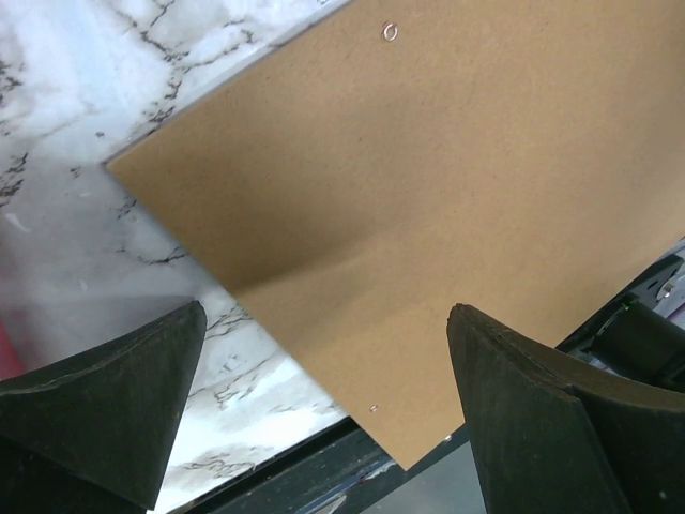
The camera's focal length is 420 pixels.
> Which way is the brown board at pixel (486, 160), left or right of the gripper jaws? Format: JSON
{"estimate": "right"}
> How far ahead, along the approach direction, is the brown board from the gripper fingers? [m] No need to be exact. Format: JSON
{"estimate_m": 0.07}
